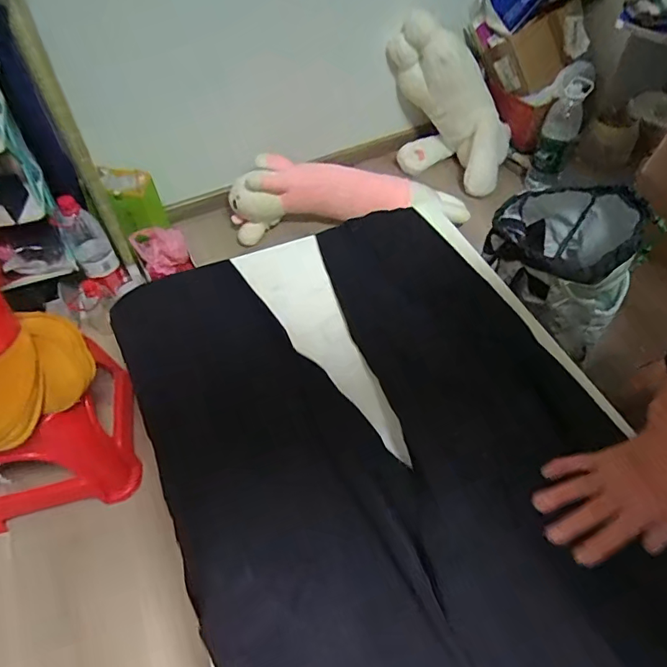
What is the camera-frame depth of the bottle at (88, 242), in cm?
113.4
